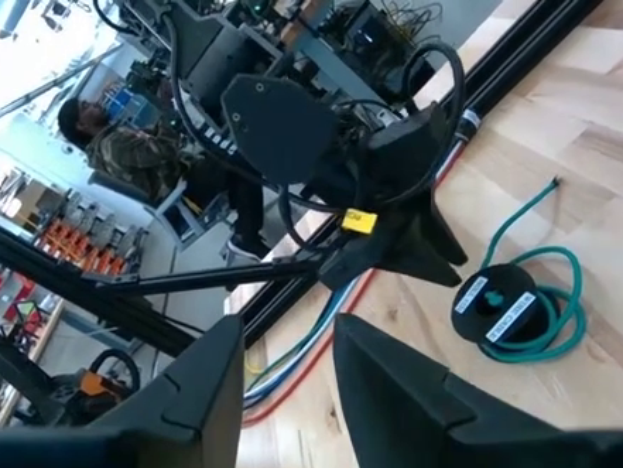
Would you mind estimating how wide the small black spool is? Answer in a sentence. The small black spool is approximately 6.2 cm in width.
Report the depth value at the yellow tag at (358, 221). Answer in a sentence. From where the picture was taken, the yellow tag at (358, 221) is about 31.9 cm away.
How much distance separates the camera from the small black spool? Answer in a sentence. The range from the camera to the small black spool is 34.6 cm.
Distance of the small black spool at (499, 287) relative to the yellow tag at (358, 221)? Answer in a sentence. The segment joining the yellow tag at (358, 221) and the small black spool at (499, 287) has a length of 12.8 cm.
